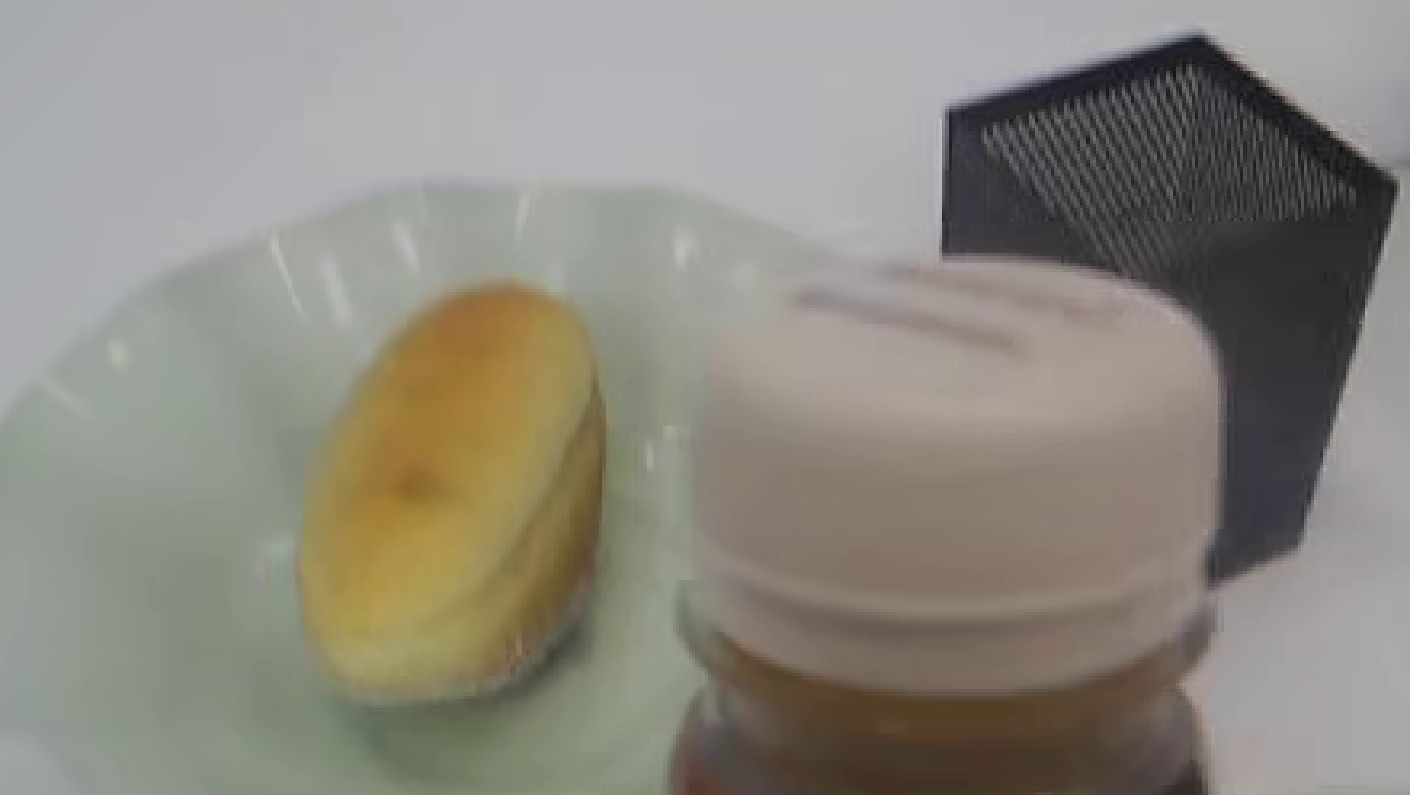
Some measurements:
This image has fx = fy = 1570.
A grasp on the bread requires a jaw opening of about 64 mm.
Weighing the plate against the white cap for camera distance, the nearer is the white cap.
